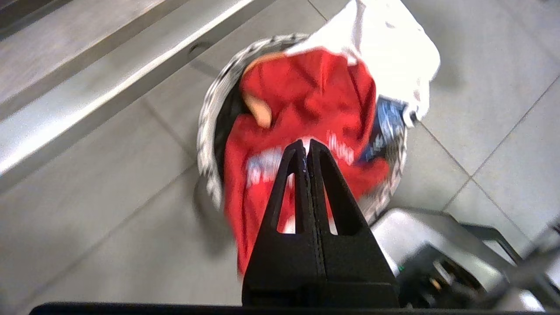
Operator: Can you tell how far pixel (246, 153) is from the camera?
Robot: I'd estimate 0.462 metres.
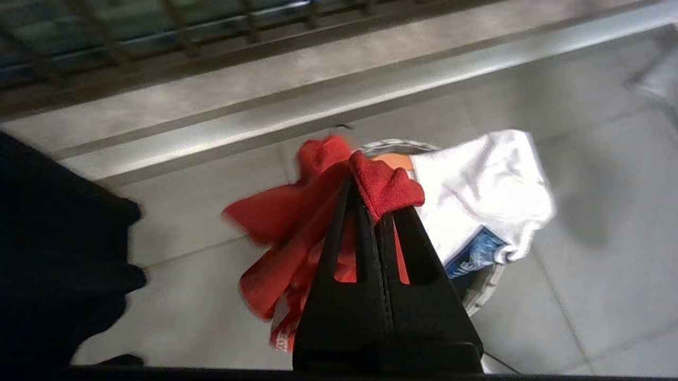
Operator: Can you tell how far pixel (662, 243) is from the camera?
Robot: I'd estimate 1.005 metres.
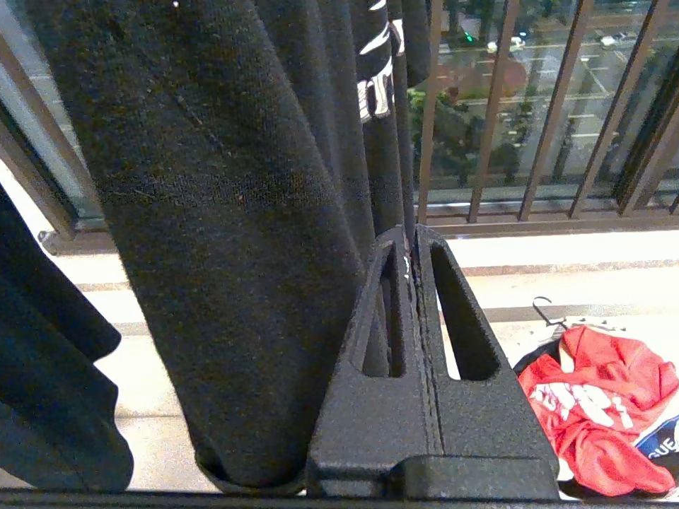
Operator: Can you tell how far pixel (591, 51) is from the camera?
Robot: I'd estimate 0.840 metres.
